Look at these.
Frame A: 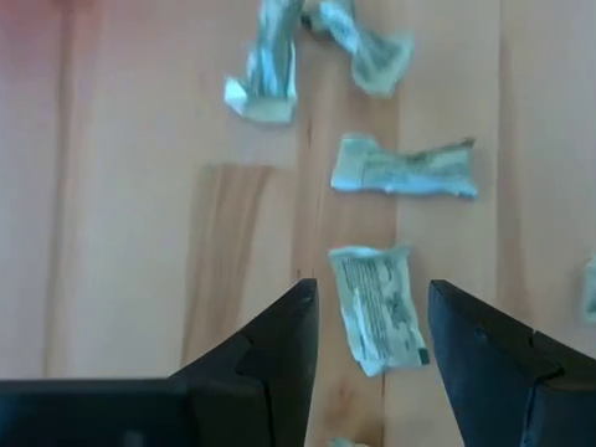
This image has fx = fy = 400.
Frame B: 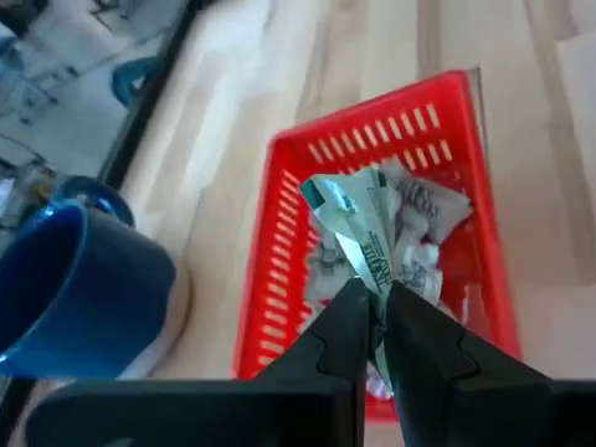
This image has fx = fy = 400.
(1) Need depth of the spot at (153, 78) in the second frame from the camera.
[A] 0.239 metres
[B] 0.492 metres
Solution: B
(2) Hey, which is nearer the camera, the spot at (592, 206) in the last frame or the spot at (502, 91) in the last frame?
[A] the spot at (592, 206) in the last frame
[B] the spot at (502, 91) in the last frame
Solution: A
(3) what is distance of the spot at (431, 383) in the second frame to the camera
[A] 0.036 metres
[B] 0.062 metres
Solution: B
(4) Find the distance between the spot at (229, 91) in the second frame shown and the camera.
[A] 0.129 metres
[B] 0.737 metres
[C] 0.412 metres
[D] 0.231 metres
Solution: C
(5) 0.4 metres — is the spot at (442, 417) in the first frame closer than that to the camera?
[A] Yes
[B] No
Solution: A
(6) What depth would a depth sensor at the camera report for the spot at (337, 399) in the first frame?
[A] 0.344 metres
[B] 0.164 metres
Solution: B
